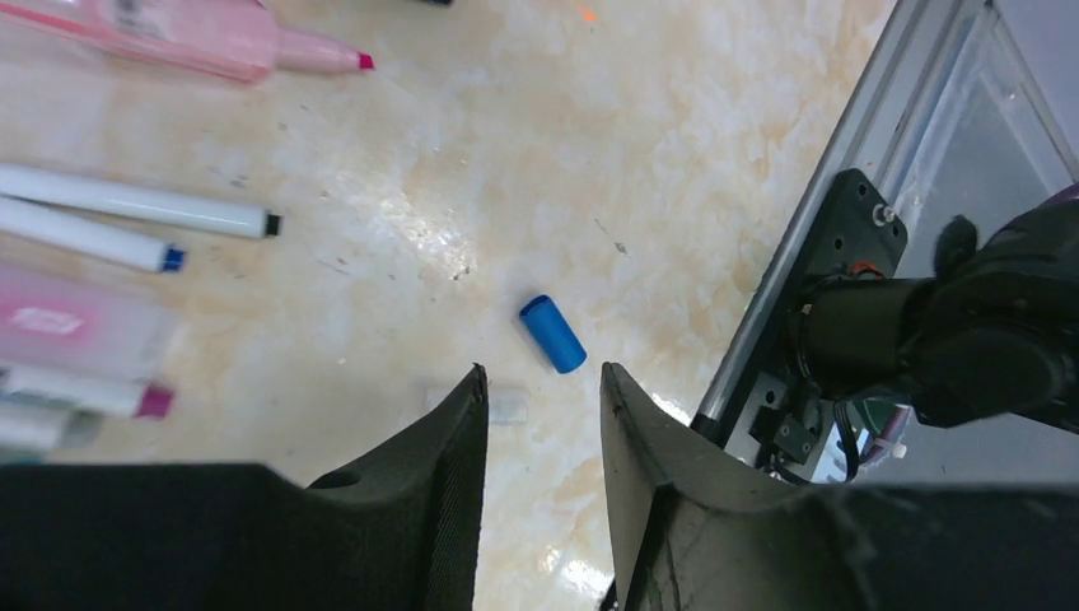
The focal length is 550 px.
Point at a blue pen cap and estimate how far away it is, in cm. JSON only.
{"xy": [541, 317], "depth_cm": 22.3}
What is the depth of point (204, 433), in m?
0.178
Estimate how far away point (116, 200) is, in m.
0.160
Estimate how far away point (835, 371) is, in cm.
27.7
